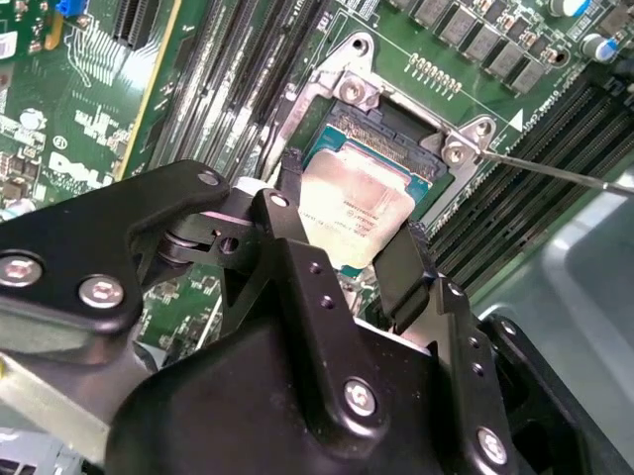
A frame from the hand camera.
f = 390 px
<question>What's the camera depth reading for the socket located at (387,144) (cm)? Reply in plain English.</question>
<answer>It's roughly 14.9 centimeters from the lens.</answer>
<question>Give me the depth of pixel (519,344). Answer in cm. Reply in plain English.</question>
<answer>10.7 centimeters or so.</answer>
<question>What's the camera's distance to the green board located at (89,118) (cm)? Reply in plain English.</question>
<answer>The depth is 14.7 centimeters.</answer>
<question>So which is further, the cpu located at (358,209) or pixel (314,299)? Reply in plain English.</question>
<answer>The more distant is the cpu located at (358,209).</answer>
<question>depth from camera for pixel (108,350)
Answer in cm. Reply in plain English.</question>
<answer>About 6.1 centimeters.</answer>
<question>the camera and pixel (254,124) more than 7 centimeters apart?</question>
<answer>Yes</answer>
